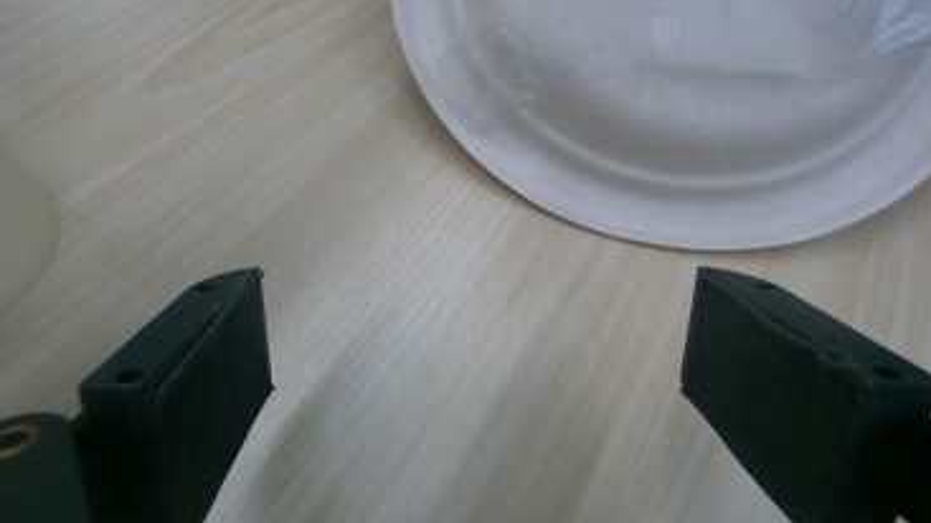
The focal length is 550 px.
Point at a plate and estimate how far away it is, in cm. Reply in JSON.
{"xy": [714, 151], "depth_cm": 15.3}
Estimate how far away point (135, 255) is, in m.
0.139
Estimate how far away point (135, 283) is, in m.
0.135
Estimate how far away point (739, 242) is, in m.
0.149
